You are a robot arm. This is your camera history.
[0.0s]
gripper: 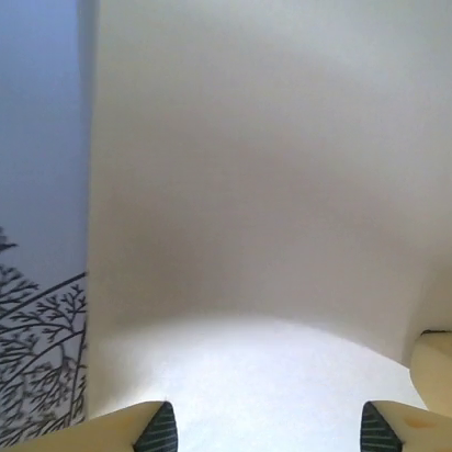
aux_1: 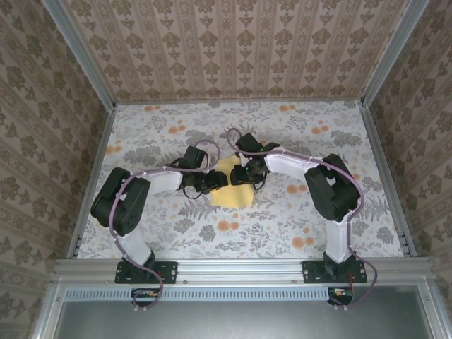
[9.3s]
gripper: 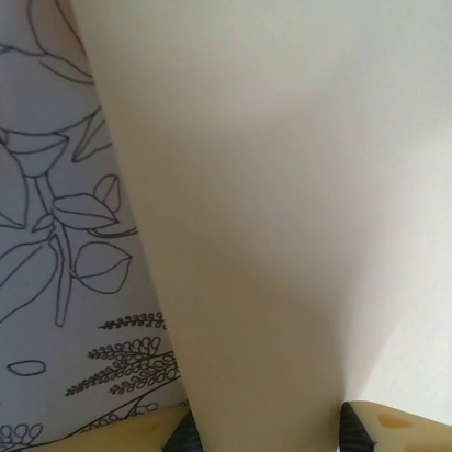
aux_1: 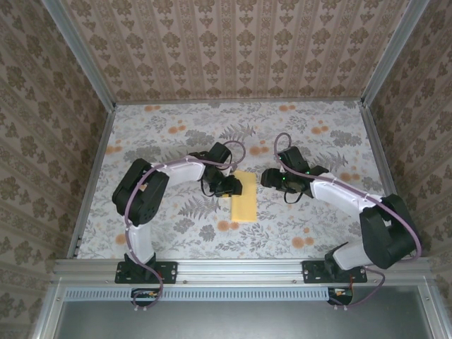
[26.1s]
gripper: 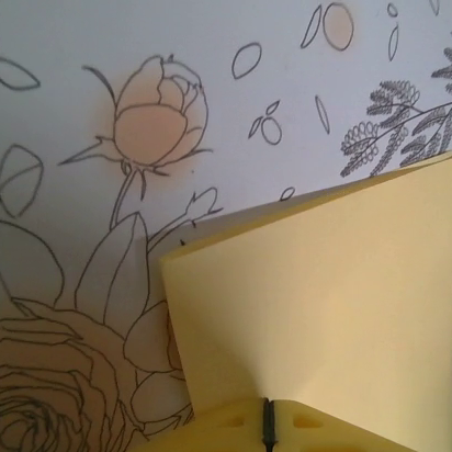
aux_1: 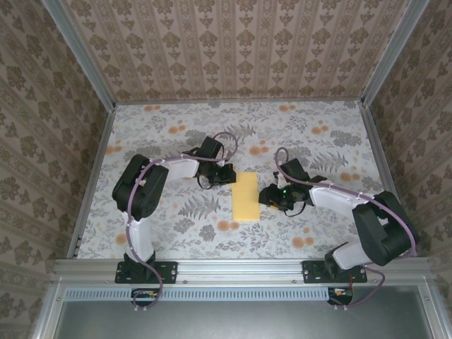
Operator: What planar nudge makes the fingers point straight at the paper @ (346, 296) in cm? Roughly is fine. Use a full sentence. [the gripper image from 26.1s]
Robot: Before approaching the paper @ (346, 296), the arm must first move 2 cm to the right and 2 cm up.
